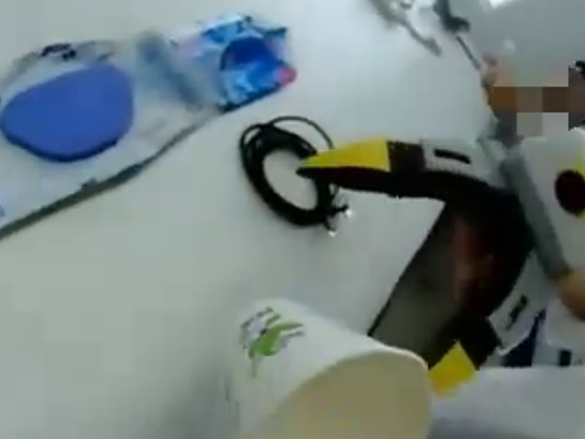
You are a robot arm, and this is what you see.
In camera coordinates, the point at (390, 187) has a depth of 0.20 m.
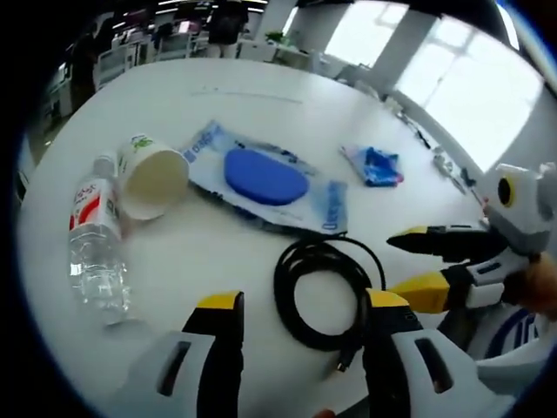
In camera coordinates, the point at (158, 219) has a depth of 0.15 m.
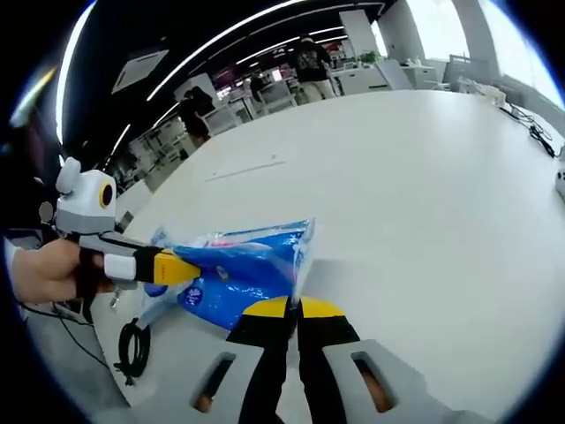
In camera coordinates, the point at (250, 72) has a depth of 2.72 m.
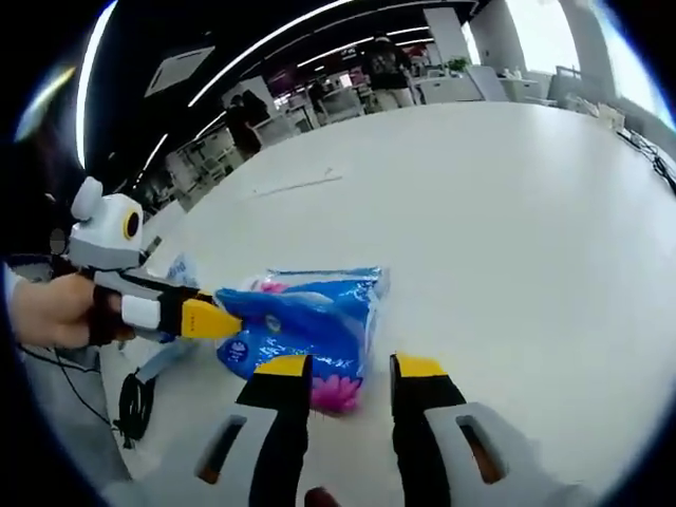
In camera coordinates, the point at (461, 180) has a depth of 0.24 m.
